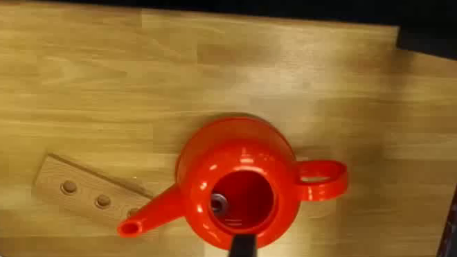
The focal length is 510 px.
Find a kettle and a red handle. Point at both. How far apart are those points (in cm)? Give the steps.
Kettle: pixel (239, 190), depth ≈ 46.5 cm
Red handle: pixel (322, 189), depth ≈ 39.8 cm
Gap across the image ≈ 7.3 cm
Depth gap = 46.5 - 39.8 = 6.7 cm
Distance = √(gap across the image² + depth gap²) = √(7.3² + 6.7²) = 9.9 cm
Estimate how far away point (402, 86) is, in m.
0.476
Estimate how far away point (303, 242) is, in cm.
51.2
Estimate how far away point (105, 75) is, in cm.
42.7
